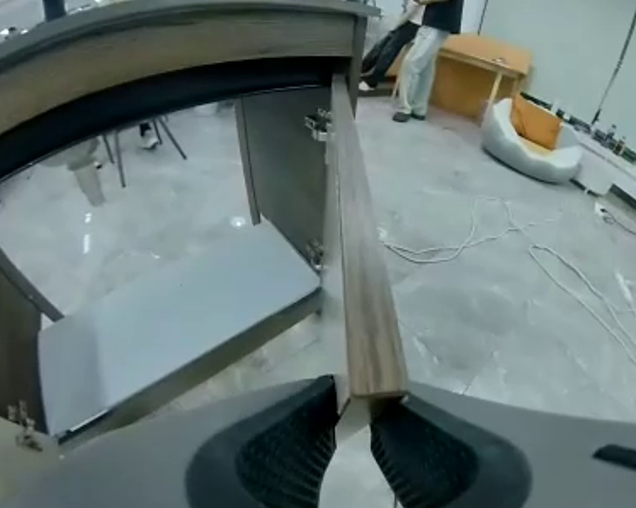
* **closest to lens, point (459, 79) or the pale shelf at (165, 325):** the pale shelf at (165, 325)
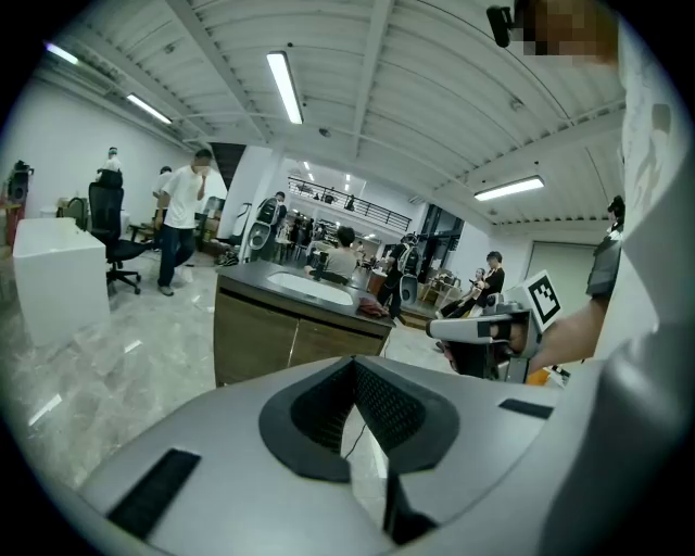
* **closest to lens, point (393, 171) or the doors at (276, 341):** the doors at (276, 341)
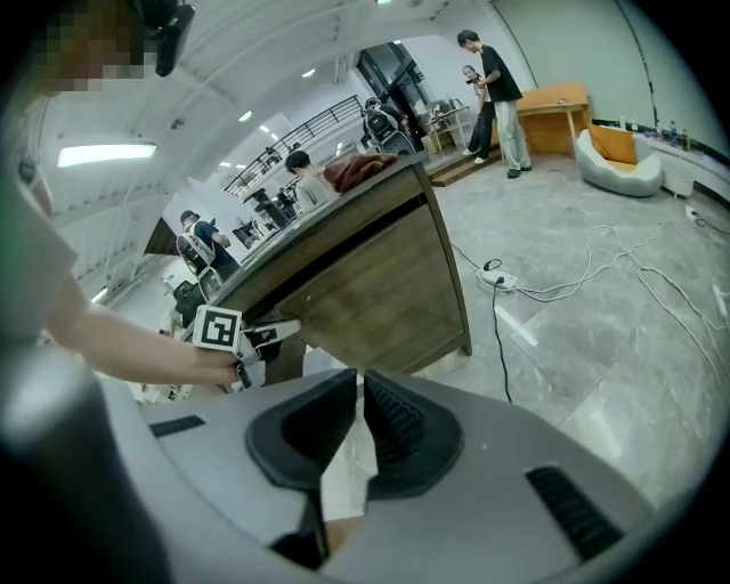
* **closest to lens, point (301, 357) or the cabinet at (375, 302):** the cabinet at (375, 302)
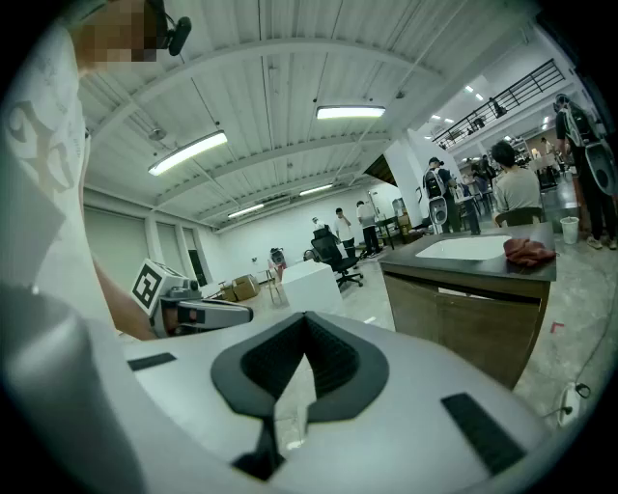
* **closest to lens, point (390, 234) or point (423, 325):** point (423, 325)
